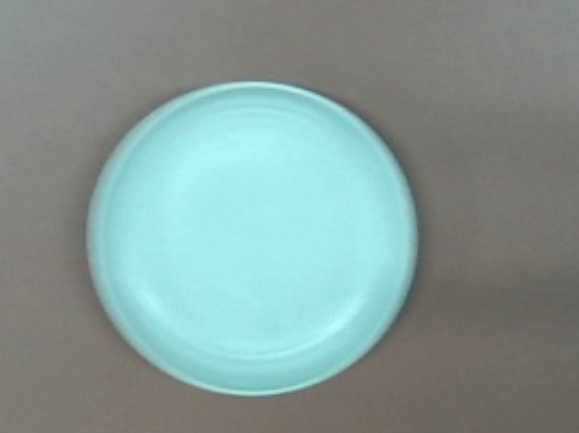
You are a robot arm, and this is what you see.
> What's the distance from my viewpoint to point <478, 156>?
54 centimetres.
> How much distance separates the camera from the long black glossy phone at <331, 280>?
Long black glossy phone not found.
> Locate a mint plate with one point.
<250, 235>
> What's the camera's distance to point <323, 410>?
57 centimetres.
